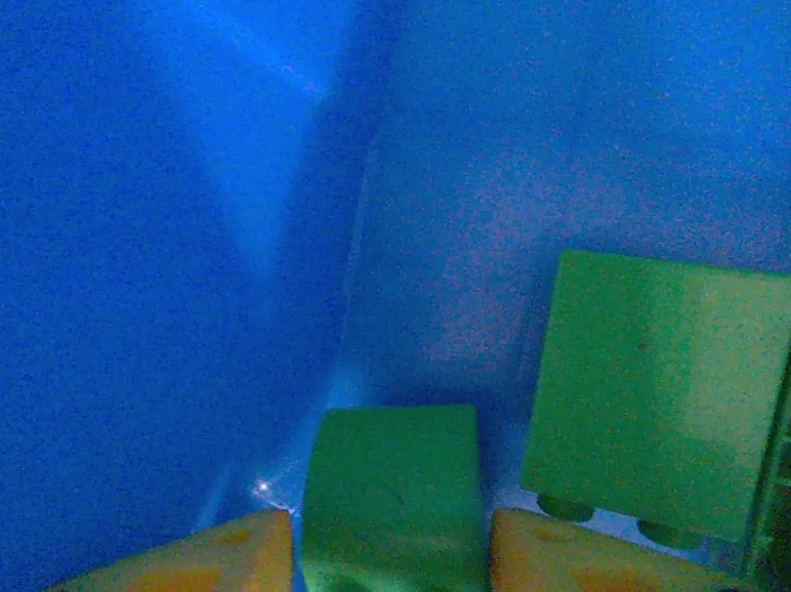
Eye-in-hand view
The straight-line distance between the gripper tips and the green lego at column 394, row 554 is 0.9 centimetres.
